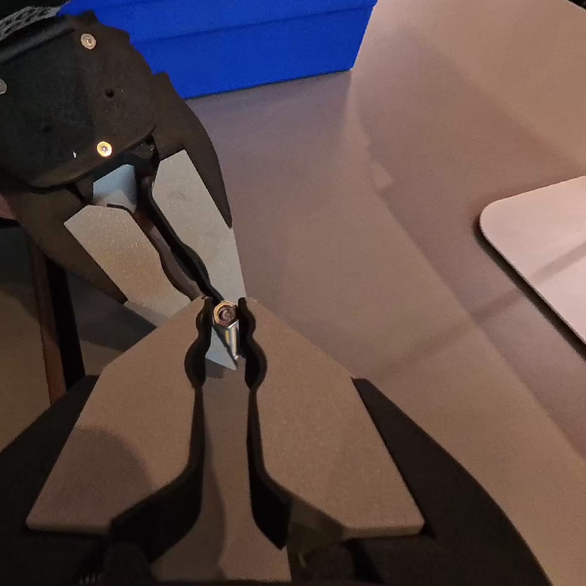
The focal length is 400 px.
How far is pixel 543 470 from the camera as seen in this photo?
207 mm

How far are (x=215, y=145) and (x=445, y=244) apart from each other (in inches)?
7.47

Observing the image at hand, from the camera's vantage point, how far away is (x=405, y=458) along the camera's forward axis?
77mm

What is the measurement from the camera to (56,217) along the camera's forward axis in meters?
0.155

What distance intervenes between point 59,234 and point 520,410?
0.239 m

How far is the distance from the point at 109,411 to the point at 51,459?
15mm

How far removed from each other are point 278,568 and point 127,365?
128 mm

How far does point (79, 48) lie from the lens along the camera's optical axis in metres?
0.161

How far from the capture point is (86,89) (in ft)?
0.527

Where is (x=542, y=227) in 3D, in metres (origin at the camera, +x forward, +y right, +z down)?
(0.308, 0.161, -0.040)

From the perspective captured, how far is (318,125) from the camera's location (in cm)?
36.2

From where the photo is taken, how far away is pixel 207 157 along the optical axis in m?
0.187

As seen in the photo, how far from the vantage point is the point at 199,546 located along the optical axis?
0.162 m

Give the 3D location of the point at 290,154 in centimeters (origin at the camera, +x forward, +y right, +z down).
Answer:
(33.7, -0.6, -10.6)

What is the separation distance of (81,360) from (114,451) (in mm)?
166

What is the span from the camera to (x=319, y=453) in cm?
7.5

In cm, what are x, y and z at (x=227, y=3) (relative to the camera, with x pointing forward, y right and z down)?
(32.1, -5.3, -21.1)
